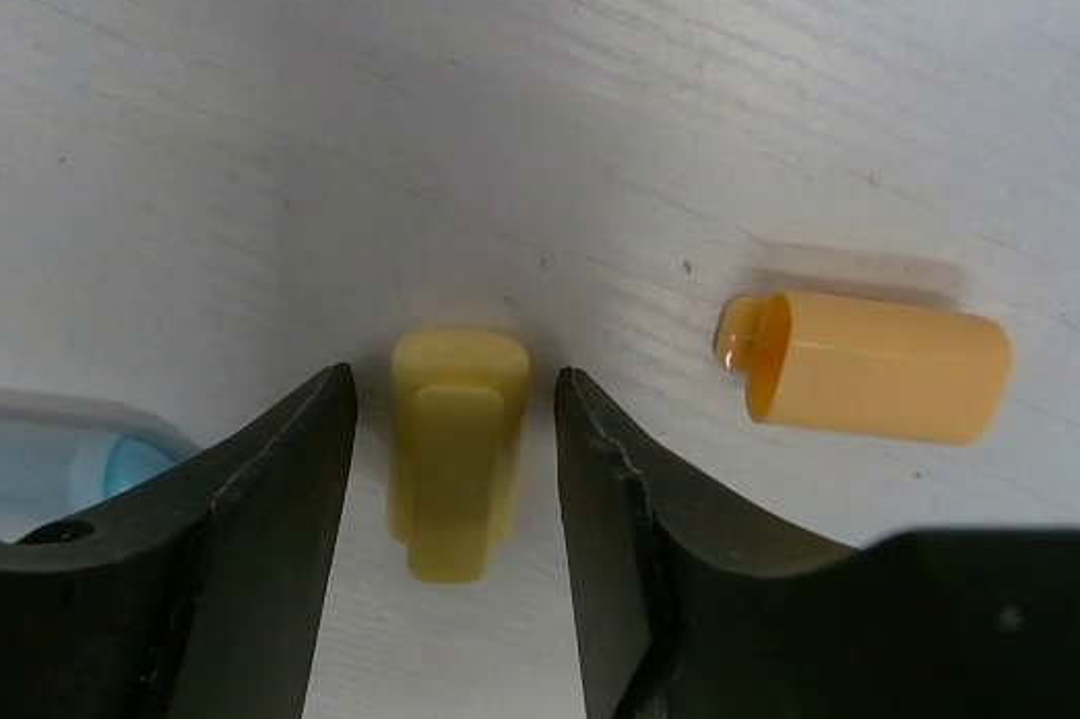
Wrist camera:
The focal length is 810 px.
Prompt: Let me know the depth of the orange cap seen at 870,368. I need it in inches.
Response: About 5 in

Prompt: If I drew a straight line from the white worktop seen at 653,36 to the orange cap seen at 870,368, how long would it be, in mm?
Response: About 64 mm

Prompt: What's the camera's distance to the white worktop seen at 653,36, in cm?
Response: About 13 cm

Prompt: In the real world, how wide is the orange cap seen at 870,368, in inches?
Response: About 1 in

